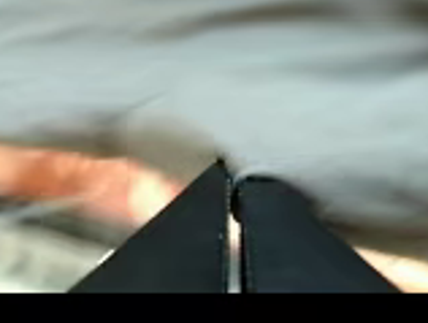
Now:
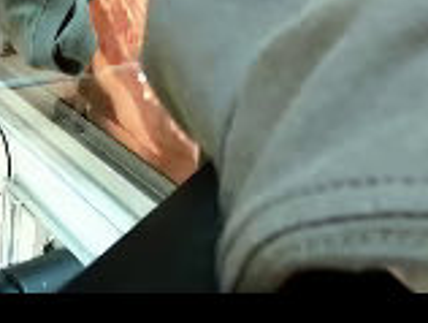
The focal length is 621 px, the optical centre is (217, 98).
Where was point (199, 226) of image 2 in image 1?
on the gripper
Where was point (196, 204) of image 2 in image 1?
on the gripper
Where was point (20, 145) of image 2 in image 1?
out of view
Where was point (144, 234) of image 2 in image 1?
on the gripper
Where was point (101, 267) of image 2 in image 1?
on the gripper
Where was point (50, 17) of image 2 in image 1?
out of view
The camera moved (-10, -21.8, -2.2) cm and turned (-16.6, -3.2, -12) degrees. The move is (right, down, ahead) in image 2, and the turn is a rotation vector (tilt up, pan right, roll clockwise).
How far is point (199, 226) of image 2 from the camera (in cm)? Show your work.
In image 1: it moves with the camera, so can't triangulate
Depth by eye ≈ 12.3 cm
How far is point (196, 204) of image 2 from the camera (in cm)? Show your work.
In image 1: it moves with the camera, so can't triangulate
Depth by eye ≈ 13.3 cm
